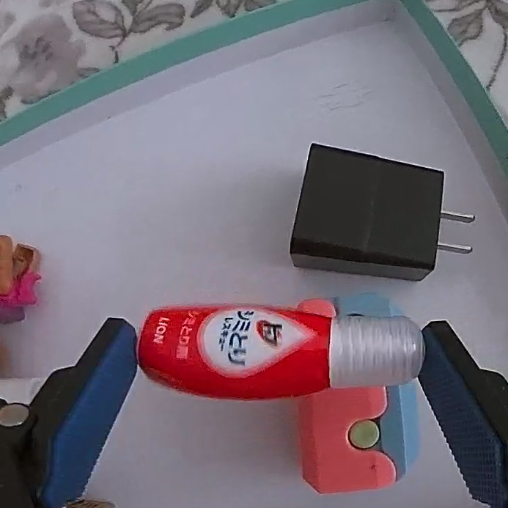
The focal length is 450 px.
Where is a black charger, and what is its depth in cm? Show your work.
Pixel: (367, 215)
Edge pixels: (297, 203), (438, 230)
Size in the image = sqrt((438 - 297)**2 + (230 - 203)**2) = 144 px
True size ~ 5.1 cm
Depth = focal length * true size / size in the image = 450 * 5.1 / 144 = 15.9 cm
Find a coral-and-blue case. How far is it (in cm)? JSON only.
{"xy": [356, 435], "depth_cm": 13.6}
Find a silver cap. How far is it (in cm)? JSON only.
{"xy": [377, 351], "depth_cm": 10.5}
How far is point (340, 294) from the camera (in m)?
0.17
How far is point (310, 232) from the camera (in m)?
0.15
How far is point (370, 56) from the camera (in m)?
0.21
